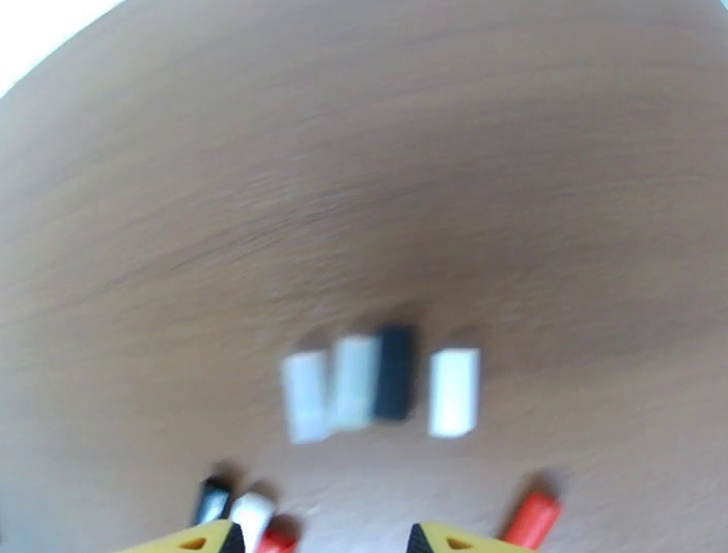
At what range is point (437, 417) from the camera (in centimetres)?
16.1

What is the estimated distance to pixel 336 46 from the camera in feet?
0.70

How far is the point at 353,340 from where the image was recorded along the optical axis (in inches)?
6.77

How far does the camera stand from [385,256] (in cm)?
18.7

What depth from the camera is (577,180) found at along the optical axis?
0.572 feet

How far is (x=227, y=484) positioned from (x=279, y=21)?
259 mm

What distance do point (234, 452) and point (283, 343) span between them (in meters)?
0.06

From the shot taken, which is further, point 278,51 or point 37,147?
point 37,147

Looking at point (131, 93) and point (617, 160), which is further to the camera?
point (131, 93)

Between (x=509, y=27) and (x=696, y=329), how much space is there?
17.6 cm

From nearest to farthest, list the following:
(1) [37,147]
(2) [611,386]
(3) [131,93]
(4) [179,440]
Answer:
(2) [611,386]
(4) [179,440]
(3) [131,93]
(1) [37,147]

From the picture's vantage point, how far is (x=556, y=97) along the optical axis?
18.3 centimetres

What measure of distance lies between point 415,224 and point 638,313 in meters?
0.11

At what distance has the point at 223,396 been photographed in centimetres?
19.3

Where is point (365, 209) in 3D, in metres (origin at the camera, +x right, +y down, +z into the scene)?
(0.001, -0.030, 0.193)

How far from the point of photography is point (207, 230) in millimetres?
210

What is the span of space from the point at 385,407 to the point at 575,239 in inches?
4.19

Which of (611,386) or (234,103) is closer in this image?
(611,386)

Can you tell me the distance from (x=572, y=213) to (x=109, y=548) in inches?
12.44

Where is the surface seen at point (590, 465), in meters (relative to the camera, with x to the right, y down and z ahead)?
(0.098, 0.076, 0.152)

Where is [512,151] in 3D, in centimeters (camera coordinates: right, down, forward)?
(6.7, -5.7, 18.3)

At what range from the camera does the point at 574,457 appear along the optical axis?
15.5 cm

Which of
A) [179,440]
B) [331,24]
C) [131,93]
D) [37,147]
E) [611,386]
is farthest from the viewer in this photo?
[37,147]
